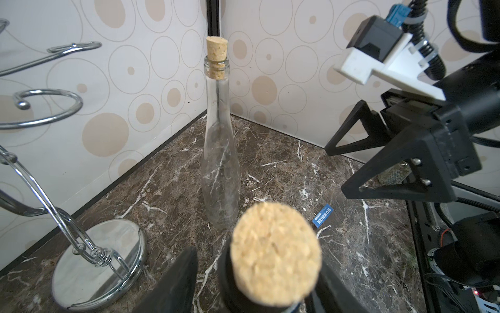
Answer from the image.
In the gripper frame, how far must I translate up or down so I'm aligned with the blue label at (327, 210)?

22.7cm down

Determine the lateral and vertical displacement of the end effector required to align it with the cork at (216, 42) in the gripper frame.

3.2cm to the left, then 10.3cm up

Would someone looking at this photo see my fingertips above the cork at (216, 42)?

no

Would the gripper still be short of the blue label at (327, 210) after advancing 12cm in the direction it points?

yes

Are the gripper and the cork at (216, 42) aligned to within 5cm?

no

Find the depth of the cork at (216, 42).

17.5cm

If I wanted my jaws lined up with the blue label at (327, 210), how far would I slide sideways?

20.0cm to the right

